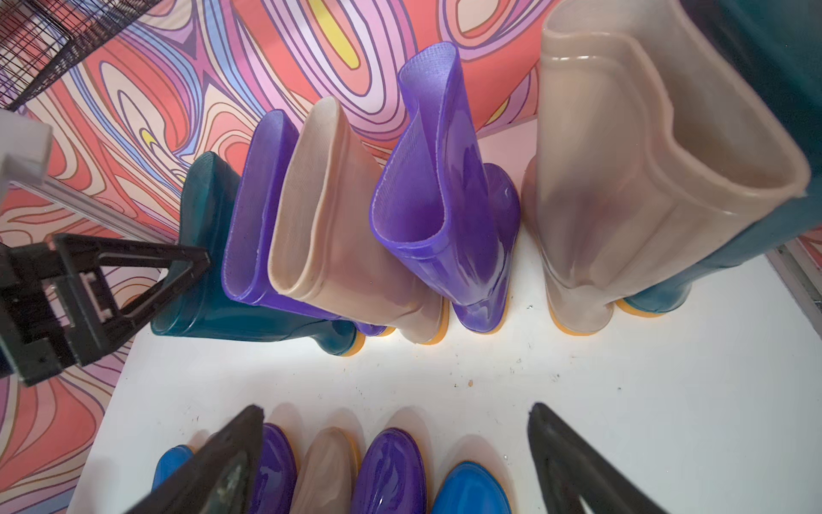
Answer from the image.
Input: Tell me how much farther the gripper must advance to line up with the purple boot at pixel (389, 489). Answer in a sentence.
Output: The fingertips would come level with the purple boot at pixel (389, 489) after a forward move of 0.104 m.
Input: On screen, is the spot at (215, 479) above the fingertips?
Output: No.
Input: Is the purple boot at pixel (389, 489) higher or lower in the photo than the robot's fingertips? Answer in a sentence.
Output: The purple boot at pixel (389, 489) is lower in the photo.
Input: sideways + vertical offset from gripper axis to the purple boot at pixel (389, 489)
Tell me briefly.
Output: It's 0.008 m left and 0.248 m down.
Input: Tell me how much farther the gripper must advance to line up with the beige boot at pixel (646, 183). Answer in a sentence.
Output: The fingertips would come level with the beige boot at pixel (646, 183) after a forward move of 0.071 m.
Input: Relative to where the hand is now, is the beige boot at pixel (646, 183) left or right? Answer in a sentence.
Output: In the photo, the beige boot at pixel (646, 183) is found to the right of the gripper.
